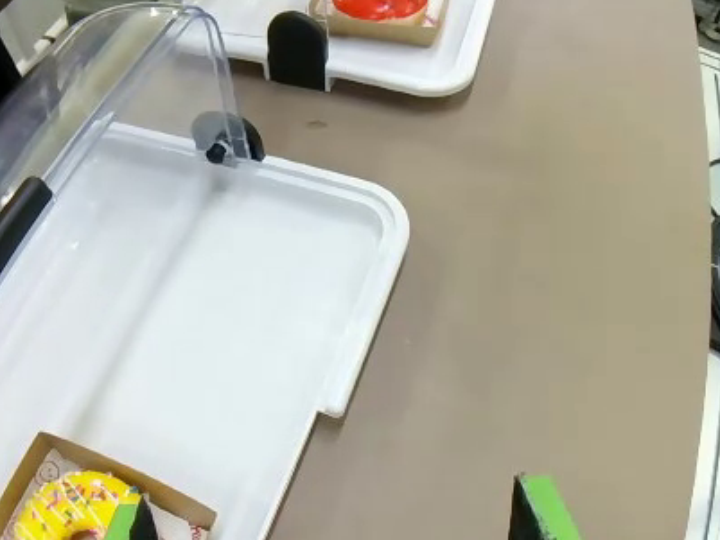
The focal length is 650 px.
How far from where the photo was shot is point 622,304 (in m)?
0.468

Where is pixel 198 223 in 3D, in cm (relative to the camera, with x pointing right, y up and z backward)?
(-12.4, 3.7, -48.9)

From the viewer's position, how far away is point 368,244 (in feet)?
1.555

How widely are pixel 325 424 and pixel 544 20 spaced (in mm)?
493

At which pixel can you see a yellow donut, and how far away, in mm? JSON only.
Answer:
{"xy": [67, 530], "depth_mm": 331}

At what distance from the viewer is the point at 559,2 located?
674 mm

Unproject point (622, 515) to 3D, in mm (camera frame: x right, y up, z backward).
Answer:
(174, -158, -383)

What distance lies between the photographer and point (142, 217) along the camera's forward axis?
0.493 m

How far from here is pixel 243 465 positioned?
1.280 ft

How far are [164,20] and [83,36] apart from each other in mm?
54

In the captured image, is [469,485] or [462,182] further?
[462,182]

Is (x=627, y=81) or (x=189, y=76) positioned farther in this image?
(x=627, y=81)

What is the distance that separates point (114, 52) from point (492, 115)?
0.347 metres

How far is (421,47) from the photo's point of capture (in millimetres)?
590

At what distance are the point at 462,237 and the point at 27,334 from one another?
337 millimetres

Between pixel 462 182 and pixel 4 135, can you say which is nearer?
pixel 4 135

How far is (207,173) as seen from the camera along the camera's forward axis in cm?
50.8

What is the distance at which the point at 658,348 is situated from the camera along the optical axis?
1.471 feet
